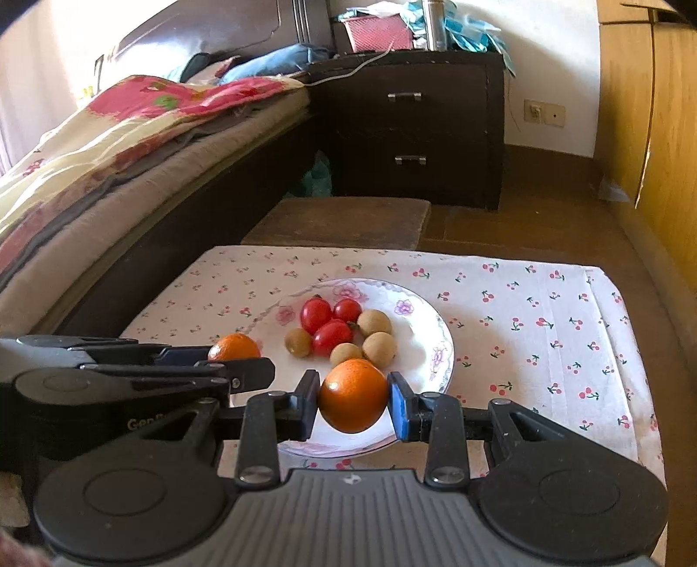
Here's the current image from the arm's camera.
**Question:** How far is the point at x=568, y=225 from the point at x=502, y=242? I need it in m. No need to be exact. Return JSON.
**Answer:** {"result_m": 0.28}

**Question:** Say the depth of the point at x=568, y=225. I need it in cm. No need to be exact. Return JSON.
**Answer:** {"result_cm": 83}

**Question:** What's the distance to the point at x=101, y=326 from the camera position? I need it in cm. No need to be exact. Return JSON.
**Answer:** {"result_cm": 34}

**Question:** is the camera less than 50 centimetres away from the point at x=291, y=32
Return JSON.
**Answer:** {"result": false}

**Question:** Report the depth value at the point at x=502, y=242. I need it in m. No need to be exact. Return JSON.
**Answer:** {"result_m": 0.81}

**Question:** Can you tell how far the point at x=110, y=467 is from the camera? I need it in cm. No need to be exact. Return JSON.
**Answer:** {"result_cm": 5}

